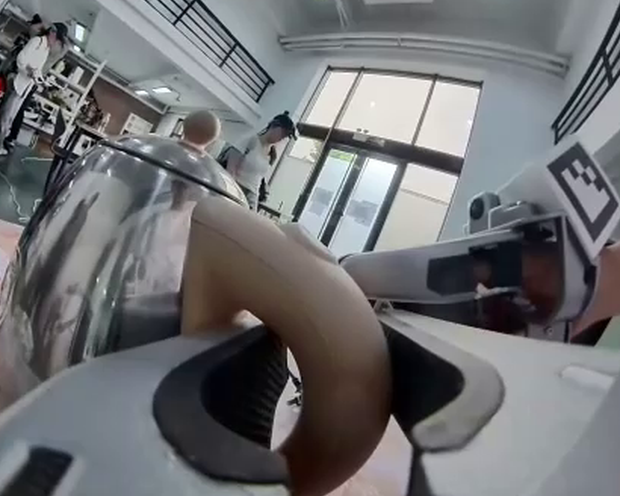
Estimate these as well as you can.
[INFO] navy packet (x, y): Not in this picture.
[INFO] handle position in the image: (315, 336)
